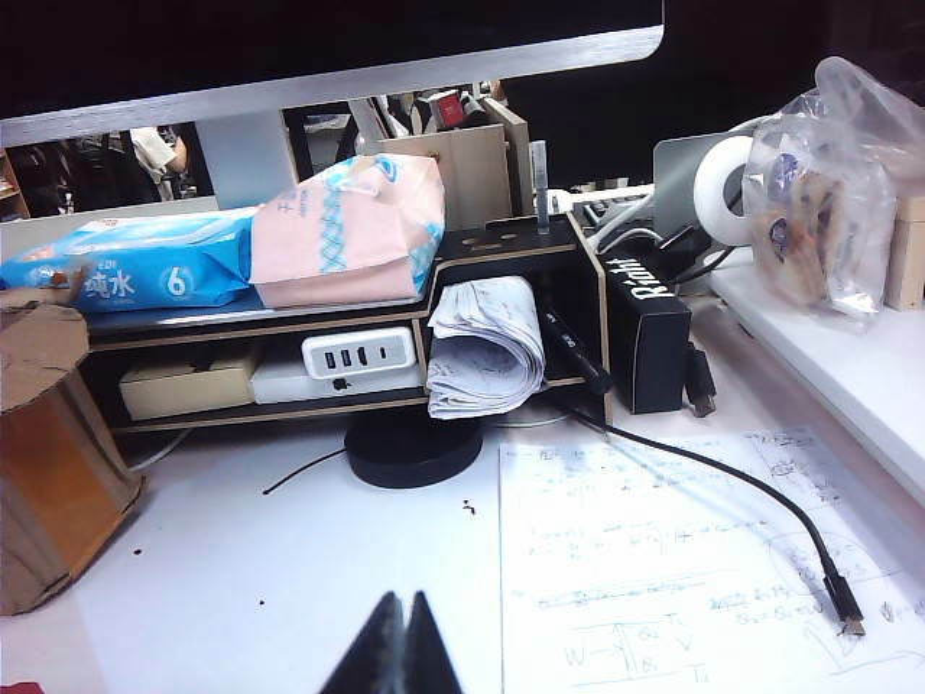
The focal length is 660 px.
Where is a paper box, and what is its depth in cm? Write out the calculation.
Pixel: (72, 490)
Endpoints: (71, 310), (71, 580)
Size in the image = 580 − 310 = 270 px
True size ≈ 15.9 cm
Depth = focal length × true size ÷ size in the image = 660 × 15.9 ÷ 270 = 38.9 cm
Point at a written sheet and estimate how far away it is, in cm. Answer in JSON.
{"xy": [656, 577], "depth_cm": 34.4}
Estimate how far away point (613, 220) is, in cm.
71.0
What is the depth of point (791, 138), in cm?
49.2
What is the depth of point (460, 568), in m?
0.367
